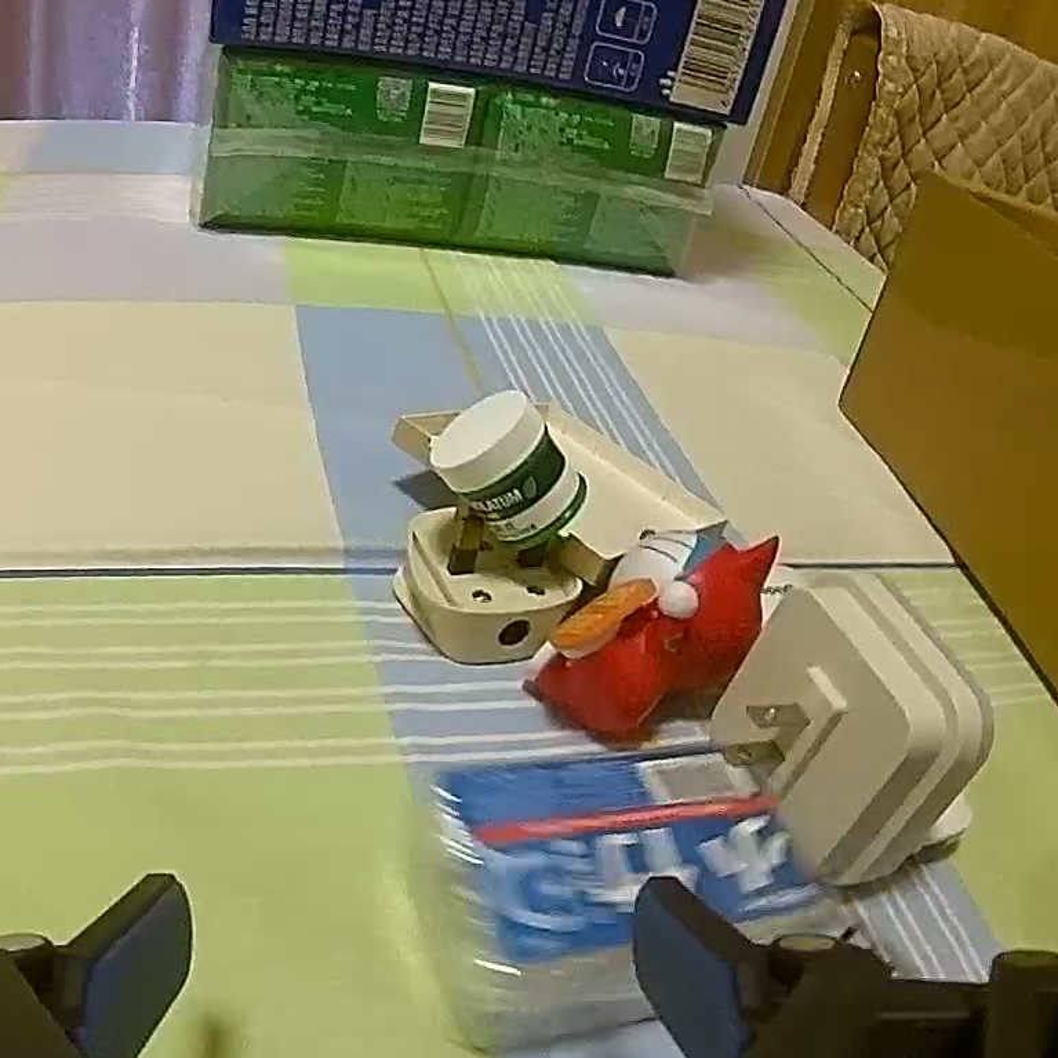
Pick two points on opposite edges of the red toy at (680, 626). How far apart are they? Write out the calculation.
Actual size: about 7.0 cm
Edge pixels: (546, 703), (765, 578)
Size in the image = sqrt((765 - 546)^2 + (703 - 578)^2) = 252 px
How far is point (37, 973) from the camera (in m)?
0.100
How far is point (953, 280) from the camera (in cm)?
37.3
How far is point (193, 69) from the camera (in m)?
1.262
